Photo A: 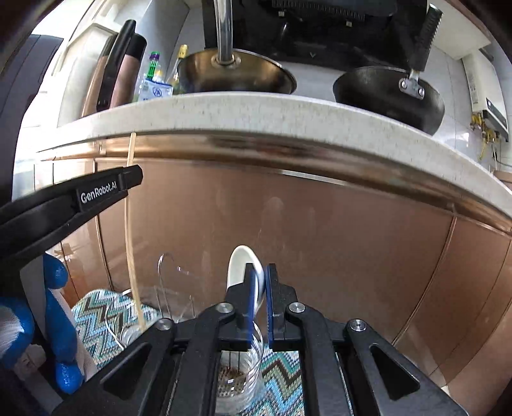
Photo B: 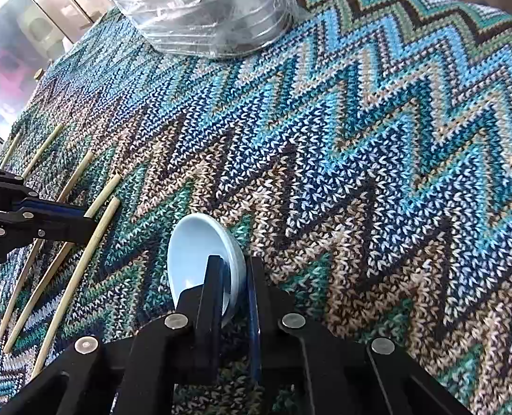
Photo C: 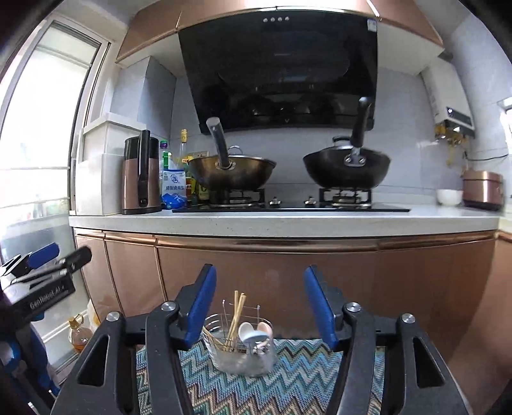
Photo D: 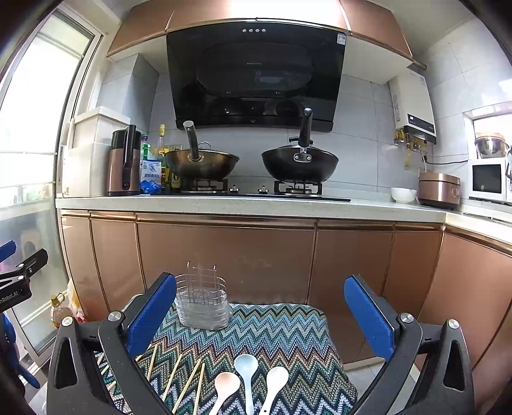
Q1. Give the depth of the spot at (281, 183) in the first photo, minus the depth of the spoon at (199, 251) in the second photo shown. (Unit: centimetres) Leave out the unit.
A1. 8

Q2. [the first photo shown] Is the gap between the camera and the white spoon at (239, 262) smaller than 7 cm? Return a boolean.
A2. False

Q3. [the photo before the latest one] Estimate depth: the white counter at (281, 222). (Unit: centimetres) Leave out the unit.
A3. 42

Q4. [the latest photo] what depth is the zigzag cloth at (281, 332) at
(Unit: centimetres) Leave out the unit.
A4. 45

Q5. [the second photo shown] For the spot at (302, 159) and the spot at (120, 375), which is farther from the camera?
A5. spot at (302, 159)

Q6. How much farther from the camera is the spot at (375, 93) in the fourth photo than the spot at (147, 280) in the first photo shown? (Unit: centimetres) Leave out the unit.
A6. 71

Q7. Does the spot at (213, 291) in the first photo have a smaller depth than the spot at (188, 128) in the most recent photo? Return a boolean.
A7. True

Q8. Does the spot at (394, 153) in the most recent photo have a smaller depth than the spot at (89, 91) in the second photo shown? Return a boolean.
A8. False

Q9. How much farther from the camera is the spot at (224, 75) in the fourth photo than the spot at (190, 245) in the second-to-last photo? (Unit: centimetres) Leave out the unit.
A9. 25

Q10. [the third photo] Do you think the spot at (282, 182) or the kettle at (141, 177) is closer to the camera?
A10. kettle at (141, 177)

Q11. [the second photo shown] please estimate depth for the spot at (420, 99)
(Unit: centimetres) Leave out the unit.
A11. 13

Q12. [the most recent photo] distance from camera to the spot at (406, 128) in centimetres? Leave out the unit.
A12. 92

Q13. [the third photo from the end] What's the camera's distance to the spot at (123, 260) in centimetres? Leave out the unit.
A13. 15

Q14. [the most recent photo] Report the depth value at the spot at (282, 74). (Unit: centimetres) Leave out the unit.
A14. 71

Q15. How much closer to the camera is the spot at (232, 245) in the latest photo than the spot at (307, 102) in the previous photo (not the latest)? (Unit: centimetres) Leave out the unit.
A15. 23

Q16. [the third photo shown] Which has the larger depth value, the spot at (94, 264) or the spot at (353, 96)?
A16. spot at (353, 96)

